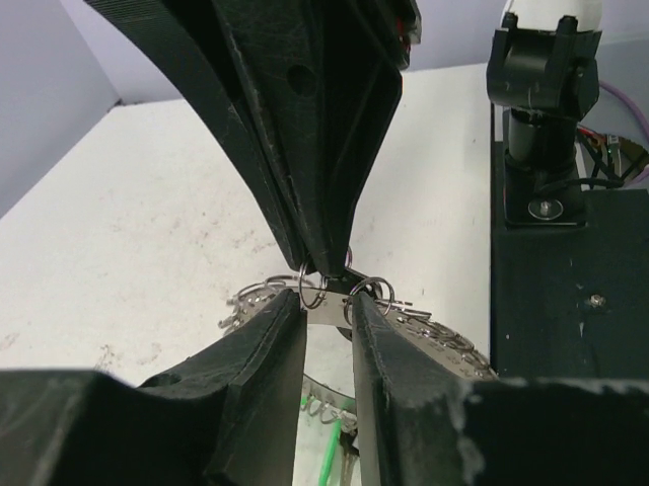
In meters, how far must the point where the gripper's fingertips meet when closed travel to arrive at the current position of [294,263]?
0.02

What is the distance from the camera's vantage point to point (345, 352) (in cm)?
36.5

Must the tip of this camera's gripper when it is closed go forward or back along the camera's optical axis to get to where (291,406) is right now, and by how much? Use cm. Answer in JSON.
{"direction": "back", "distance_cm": 2.6}

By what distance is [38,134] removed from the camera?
77.5 centimetres

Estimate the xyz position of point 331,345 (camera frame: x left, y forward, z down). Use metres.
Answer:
(-0.006, 0.373, 0.088)

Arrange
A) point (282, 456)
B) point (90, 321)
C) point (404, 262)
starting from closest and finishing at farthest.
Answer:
point (282, 456)
point (404, 262)
point (90, 321)

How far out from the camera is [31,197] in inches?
27.51

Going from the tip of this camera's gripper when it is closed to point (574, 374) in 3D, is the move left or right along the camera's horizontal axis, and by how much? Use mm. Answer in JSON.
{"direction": "right", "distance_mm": 178}

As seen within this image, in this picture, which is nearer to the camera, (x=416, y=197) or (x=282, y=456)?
(x=282, y=456)

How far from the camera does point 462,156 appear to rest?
1.654ft

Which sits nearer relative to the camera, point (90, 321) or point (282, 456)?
point (282, 456)

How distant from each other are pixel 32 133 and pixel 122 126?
5.56 inches

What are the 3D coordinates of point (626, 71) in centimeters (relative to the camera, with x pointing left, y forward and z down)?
(-38.2, 53.7, -21.7)

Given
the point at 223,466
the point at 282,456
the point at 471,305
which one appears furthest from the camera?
the point at 471,305

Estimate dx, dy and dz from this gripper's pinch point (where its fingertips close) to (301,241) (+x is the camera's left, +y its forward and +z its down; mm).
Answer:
(9, 12, -19)

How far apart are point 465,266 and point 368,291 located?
262 millimetres

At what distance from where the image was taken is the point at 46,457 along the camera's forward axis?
1.21 inches

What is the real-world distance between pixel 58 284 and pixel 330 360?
0.36 meters

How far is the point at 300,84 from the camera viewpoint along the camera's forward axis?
11.7 centimetres

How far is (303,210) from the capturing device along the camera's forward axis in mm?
146

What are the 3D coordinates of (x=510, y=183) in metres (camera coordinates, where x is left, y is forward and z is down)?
(-0.189, 0.438, -0.060)

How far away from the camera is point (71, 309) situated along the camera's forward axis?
1.613ft

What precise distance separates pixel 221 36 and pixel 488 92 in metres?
0.34

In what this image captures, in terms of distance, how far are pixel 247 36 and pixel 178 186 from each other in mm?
539

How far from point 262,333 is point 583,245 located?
365 millimetres

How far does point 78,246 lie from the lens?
0.57m

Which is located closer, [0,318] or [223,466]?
[223,466]
